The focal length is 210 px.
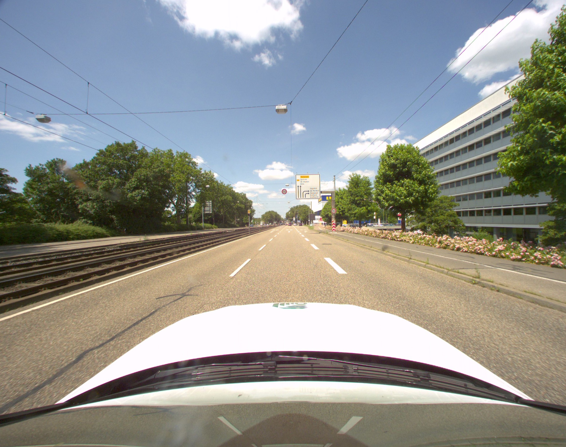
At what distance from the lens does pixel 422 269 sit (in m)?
7.05

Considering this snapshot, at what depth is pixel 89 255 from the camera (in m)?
11.4

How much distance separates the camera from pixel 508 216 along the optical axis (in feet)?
122

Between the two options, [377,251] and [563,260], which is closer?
[563,260]

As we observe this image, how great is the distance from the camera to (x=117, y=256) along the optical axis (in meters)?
10.6

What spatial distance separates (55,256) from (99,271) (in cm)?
529

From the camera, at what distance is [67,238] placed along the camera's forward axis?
69.3ft

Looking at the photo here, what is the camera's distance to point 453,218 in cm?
3280

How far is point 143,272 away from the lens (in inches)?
276

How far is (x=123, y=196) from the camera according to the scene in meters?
28.2

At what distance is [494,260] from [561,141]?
3.96m

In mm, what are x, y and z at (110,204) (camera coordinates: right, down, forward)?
(-22365, -2236, 26860)

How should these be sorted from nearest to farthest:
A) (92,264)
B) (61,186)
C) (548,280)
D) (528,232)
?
(548,280) < (92,264) < (61,186) < (528,232)

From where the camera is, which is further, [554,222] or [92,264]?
[554,222]

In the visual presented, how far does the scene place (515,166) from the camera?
7193 millimetres

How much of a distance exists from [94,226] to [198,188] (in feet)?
61.1

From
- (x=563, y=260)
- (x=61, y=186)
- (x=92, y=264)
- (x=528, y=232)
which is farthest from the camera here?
(x=528, y=232)

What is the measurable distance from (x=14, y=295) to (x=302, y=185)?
27.2 metres

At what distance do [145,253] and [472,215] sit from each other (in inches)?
2258

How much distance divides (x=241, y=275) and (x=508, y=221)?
50.4 m

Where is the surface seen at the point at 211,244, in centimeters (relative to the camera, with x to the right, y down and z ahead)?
(-594, 175, 1668)

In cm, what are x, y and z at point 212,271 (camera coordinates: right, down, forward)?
(-244, 160, 697)

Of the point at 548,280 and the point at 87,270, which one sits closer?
the point at 548,280
